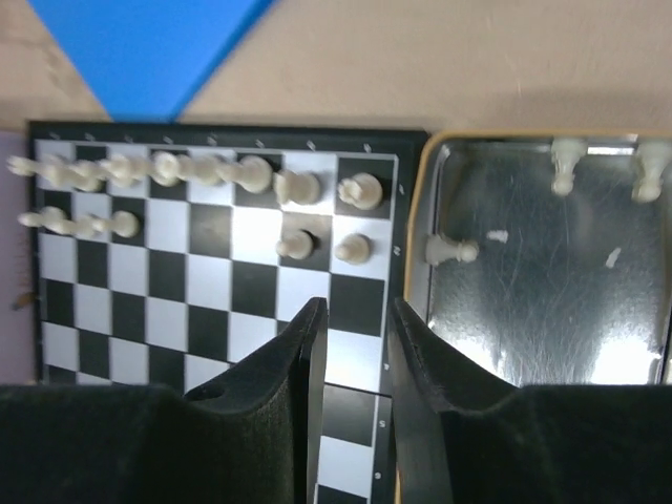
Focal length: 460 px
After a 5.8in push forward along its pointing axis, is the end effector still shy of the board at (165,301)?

Nope.

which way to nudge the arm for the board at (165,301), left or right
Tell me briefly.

The lateral correction needed for the board at (165,301) is to the left.

